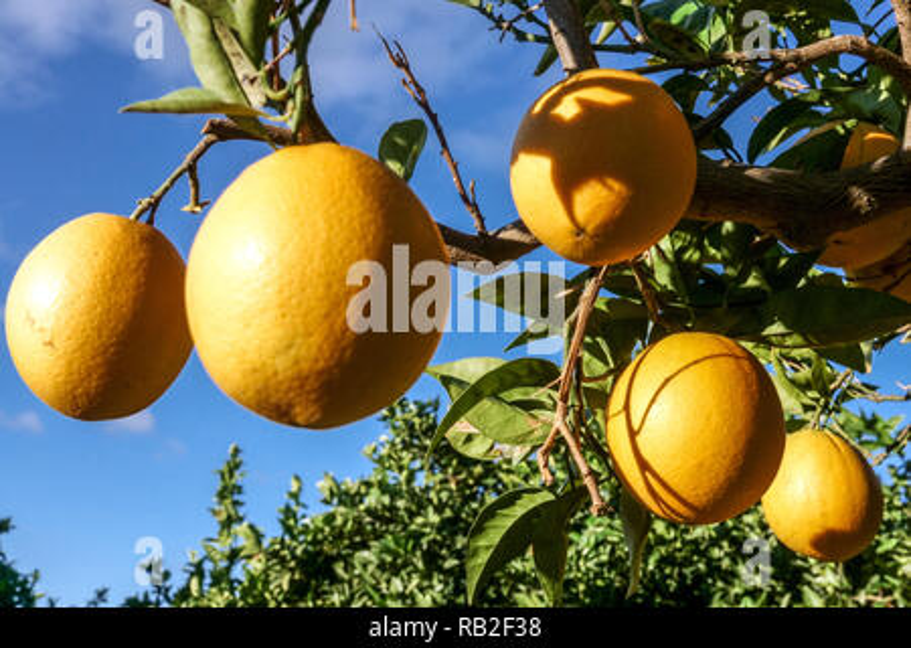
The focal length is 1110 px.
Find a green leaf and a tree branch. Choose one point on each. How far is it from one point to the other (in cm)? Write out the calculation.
Green leaf: at (193, 104), depth ≈ 33.4 cm
Tree branch: at (563, 399), depth ≈ 46.4 cm
Offset in the image plane ≈ 15.8 cm
Depth offset = 46.4 - 33.4 = 13.0 cm
Total distance = sqrt(offset in the image plane^2 + depth offset^2) = sqrt(15.8^2 + 13.0^2) = 20.5 cm
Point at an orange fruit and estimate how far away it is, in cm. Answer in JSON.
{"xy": [312, 286], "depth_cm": 32.9}
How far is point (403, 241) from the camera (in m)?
0.338
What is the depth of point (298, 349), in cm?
33.0
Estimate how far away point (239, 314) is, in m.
0.331
